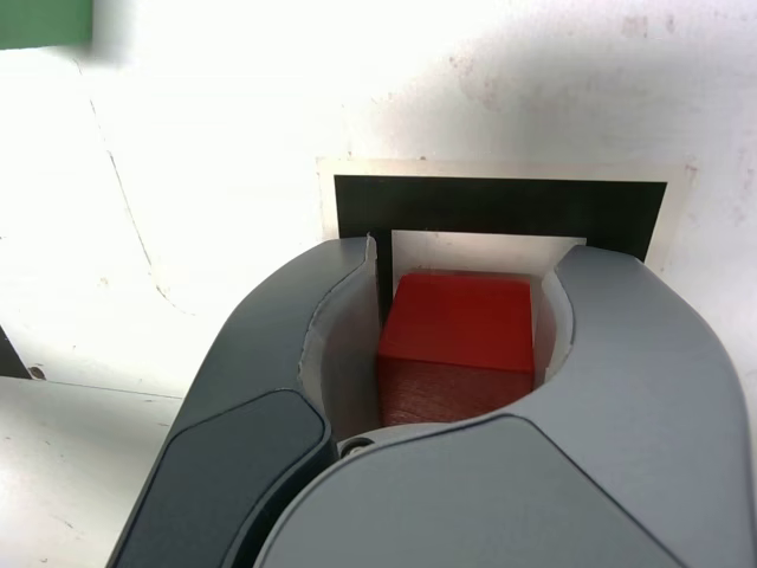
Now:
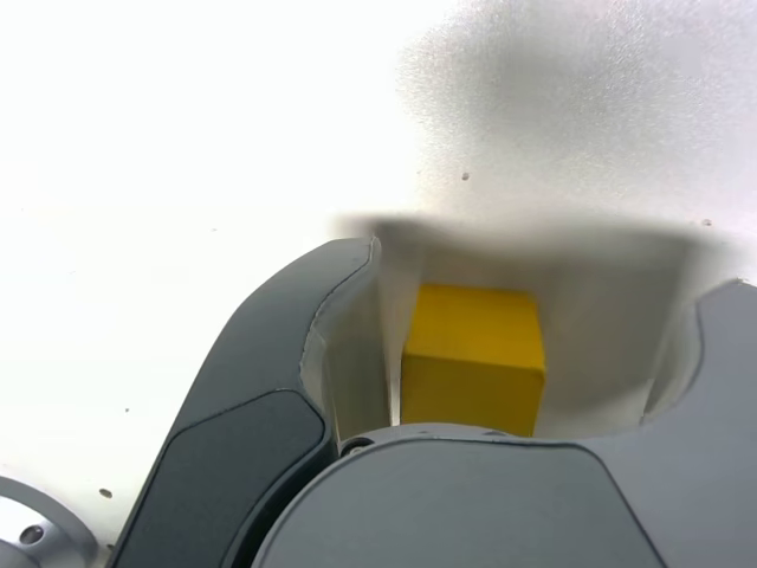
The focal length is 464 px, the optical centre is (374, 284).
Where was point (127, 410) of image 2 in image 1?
out of view
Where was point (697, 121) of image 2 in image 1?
out of view
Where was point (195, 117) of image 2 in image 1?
out of view
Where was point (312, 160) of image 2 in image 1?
out of view
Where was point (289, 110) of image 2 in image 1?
out of view
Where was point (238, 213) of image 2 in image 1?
out of view
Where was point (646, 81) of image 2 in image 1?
out of view
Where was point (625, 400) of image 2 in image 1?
out of view
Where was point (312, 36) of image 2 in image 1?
out of view
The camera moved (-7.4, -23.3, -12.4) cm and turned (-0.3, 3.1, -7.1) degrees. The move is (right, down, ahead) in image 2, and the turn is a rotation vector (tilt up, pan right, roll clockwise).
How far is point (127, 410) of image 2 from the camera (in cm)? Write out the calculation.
Match in image 1: out of view, so can't triangulate
Estimated depth ≈ 23.7 cm
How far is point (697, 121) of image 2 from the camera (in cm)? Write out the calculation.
Match in image 1: out of view, so can't triangulate
Estimated depth ≈ 12.2 cm
